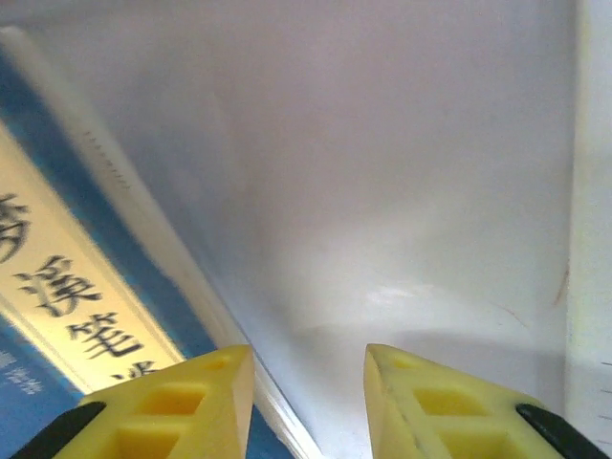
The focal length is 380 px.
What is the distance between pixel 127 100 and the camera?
5.14 inches

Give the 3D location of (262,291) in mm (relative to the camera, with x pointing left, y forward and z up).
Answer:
(15, 135, -22)

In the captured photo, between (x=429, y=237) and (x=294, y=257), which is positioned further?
(x=294, y=257)

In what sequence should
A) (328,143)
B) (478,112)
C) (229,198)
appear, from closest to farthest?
(478,112) → (328,143) → (229,198)

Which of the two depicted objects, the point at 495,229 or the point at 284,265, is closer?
the point at 495,229

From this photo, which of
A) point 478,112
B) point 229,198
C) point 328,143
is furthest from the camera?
point 229,198

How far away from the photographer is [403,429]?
6.3cm

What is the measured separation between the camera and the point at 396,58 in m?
0.079

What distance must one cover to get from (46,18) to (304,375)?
6.38 inches

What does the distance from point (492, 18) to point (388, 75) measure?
21mm

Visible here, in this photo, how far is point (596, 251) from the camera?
7.4cm

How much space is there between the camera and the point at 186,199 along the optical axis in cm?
13.6

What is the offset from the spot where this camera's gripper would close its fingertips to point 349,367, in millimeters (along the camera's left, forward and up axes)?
(-14, 34, -13)

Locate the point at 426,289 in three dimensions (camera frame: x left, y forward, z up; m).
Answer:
(-0.032, 0.099, -0.016)

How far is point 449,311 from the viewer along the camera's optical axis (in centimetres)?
9.8

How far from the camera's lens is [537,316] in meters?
0.086

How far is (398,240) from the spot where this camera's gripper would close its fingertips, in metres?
0.038

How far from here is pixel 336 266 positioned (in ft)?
0.367

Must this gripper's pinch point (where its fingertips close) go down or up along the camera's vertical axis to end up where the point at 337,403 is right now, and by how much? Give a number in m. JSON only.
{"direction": "down", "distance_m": 0.031}

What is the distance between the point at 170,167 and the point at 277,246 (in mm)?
49

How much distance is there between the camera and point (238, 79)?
102mm

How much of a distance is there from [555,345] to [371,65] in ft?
0.252

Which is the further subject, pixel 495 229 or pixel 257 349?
pixel 257 349

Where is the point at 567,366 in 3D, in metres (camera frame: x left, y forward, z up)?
(-0.062, 0.087, -0.032)

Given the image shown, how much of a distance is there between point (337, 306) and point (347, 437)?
2.49 inches

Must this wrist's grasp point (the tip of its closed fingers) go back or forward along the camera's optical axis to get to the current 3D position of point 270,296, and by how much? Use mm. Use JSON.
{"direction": "forward", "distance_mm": 40}
